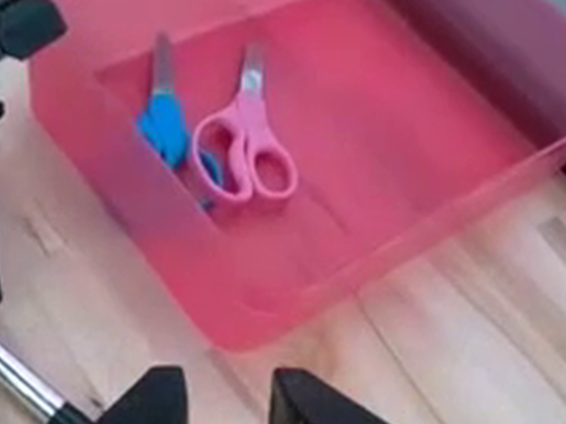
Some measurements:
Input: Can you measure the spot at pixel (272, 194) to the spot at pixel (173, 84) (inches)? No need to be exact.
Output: 3 inches
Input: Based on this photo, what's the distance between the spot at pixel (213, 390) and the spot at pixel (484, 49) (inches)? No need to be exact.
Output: 11 inches
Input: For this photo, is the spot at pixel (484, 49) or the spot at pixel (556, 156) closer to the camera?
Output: the spot at pixel (556, 156)
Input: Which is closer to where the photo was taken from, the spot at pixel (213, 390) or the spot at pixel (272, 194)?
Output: the spot at pixel (213, 390)
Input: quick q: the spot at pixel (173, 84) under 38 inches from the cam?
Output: yes
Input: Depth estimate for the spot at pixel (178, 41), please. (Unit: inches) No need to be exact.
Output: 19 inches
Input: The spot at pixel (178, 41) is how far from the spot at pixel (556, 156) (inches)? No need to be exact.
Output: 8 inches
